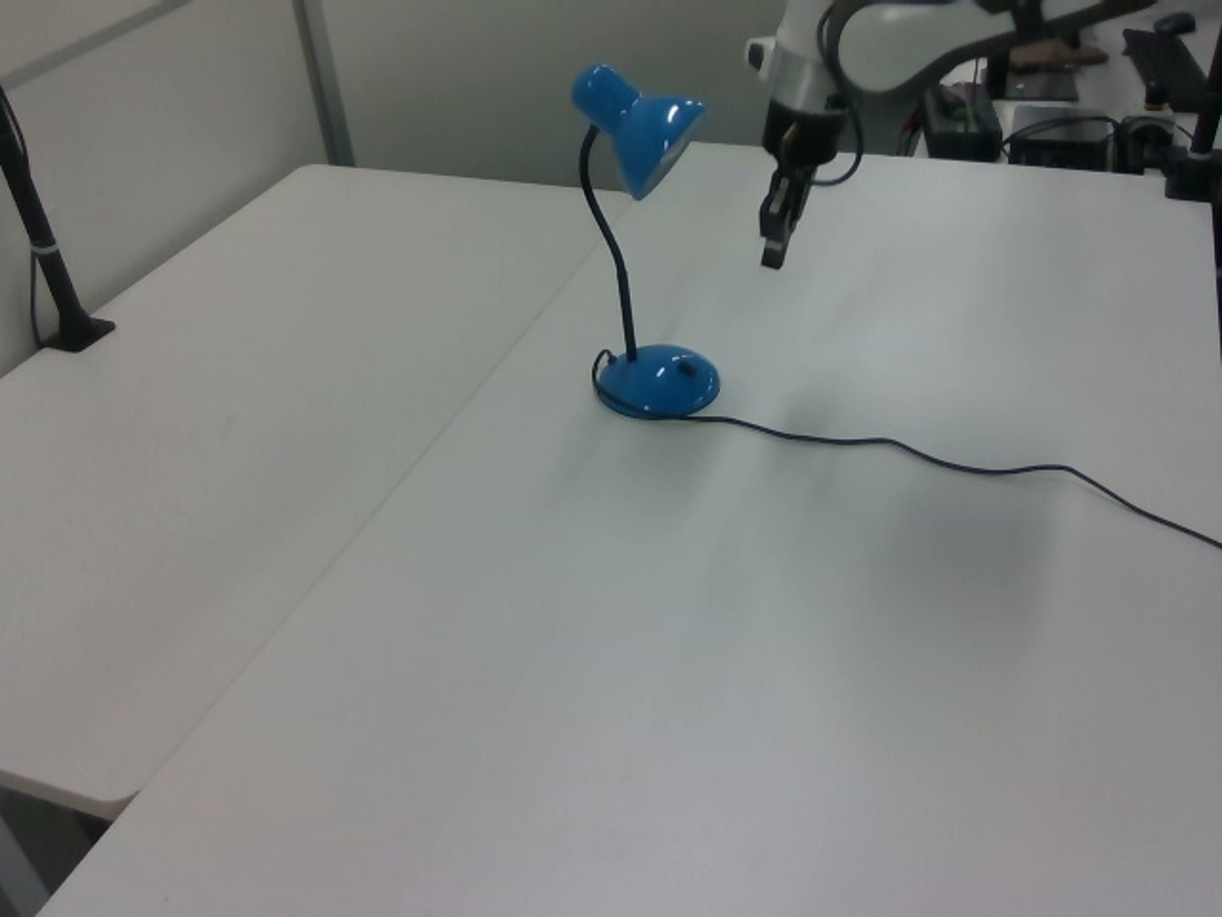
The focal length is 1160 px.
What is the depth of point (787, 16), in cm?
103.8
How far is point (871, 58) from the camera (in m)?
0.913
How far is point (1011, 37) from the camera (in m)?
0.873
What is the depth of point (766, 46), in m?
1.088
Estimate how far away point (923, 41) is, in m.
0.895
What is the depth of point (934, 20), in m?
0.886
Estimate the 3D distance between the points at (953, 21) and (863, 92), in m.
0.088
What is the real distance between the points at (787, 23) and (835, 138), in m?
0.116
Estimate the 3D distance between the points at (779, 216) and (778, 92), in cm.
11.4
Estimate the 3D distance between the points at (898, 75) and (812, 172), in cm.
23.6
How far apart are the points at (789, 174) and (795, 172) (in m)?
0.006
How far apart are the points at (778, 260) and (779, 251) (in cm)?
1.2
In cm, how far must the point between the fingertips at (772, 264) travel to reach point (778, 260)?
1.8
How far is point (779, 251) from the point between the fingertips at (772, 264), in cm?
2.8
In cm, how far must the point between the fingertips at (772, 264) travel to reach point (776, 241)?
3.7
